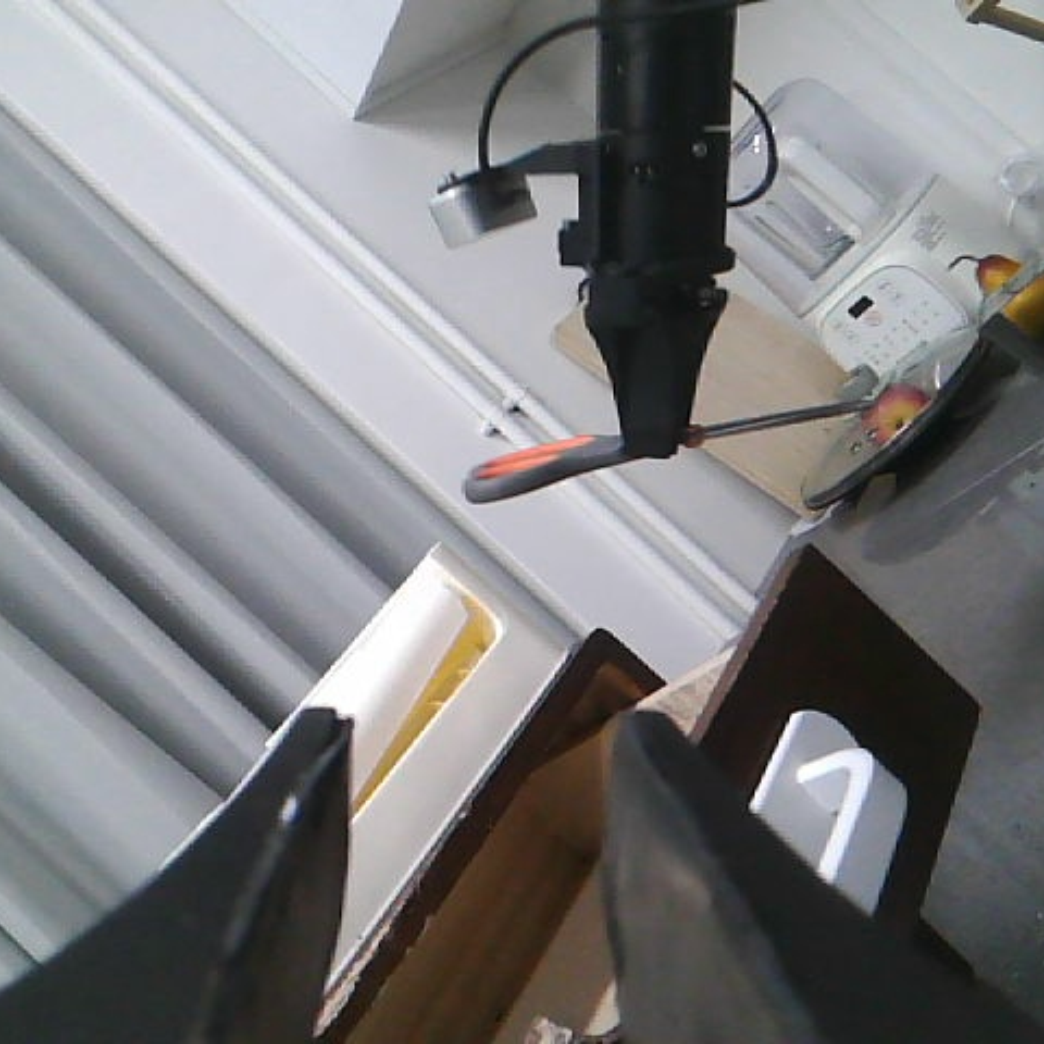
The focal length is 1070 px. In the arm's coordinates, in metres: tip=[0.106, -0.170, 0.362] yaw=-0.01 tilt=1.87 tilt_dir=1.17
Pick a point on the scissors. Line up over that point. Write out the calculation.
Scissors: pixel (612, 453)
Going straight down, the gripper lands at: (618, 908)
Error right in the image ≈ 0.114 m
Error up in the image ≈ 0.352 m
Image right, in the arm's axes = (cos(yaw), sin(yaw)) = (cos(-0.01), sin(-0.01)) = (1.000, -0.010)
Image up, in the arm's axes = (-sin(yaw), cos(yaw)) = (0.010, 1.000)
Move = error right · image right + error up · image up = 0.114 · (1.000, -0.010) + 0.352 · (0.010, 1.000) = (0.118, 0.351) m
New position = tip + move = (0.106, -0.170) + (0.118, 0.351) = (0.224, 0.181) m
Distance to move = √(0.118² + 0.351²) = 0.370 m
Lined up before the move (within 0.02 m)? 0.370 ≥ 0.02, so no
